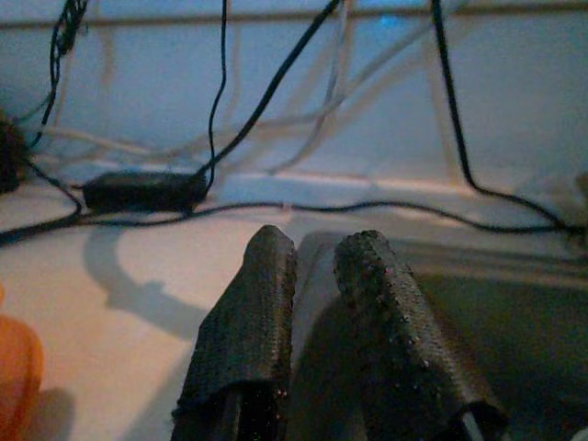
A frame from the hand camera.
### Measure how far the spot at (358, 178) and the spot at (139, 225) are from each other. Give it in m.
0.231 m

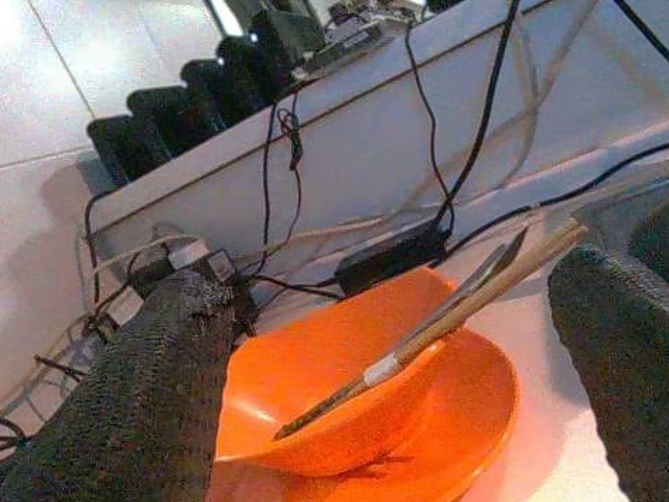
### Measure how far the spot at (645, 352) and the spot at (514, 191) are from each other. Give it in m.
0.561 m

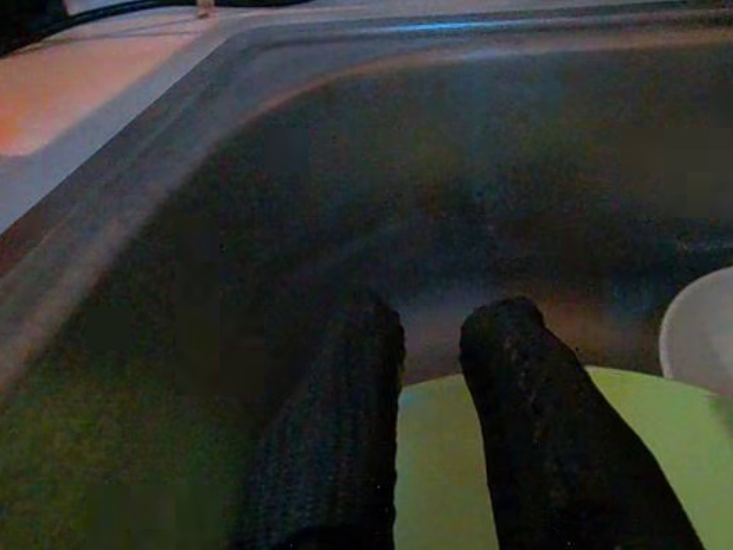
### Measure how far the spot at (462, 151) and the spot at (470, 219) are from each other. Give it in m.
0.038 m

